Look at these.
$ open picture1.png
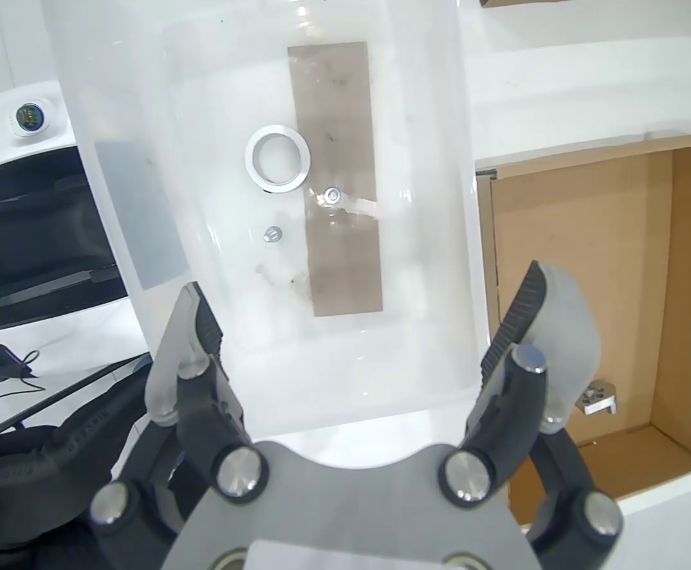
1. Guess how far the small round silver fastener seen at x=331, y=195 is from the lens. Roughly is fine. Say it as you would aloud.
Ten inches.
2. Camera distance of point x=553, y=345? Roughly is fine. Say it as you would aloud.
Three inches.
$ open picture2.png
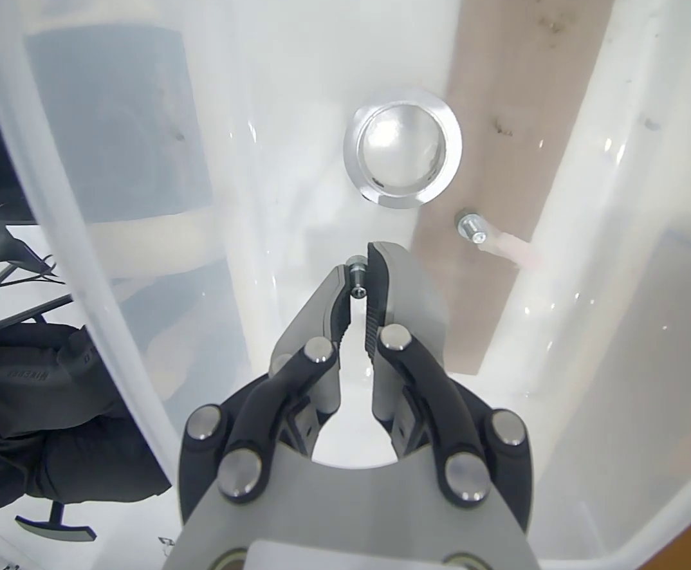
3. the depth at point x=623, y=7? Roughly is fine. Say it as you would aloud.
Four inches.
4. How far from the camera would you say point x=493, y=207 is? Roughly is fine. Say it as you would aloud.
Six inches.
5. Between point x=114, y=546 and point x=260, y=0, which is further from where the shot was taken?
Point x=114, y=546.
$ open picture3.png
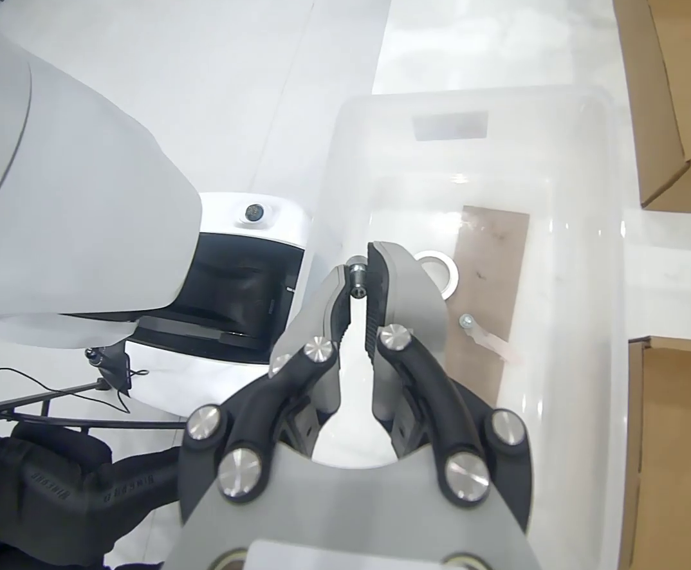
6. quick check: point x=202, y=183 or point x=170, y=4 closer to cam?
Point x=202, y=183.
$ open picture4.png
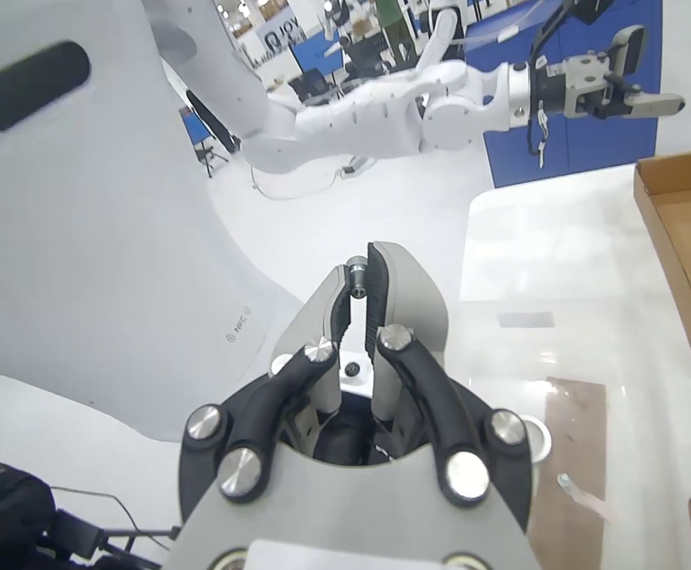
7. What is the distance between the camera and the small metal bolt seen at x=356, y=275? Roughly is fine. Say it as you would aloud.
Five inches.
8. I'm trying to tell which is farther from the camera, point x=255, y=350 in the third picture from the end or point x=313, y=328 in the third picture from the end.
Point x=255, y=350 in the third picture from the end.
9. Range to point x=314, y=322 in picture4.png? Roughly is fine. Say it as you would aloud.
Four inches.
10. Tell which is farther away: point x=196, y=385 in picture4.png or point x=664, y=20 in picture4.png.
Point x=664, y=20 in picture4.png.
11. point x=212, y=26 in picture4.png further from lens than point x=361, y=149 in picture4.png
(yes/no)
No.
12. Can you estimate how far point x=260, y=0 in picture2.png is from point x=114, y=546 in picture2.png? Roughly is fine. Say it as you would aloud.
Eighty-eight inches.
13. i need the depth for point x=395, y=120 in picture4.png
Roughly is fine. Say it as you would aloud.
Fifteen inches.
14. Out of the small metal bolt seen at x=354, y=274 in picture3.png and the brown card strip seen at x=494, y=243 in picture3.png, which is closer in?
The small metal bolt.
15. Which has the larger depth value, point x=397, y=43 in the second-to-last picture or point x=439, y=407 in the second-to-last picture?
Point x=397, y=43 in the second-to-last picture.
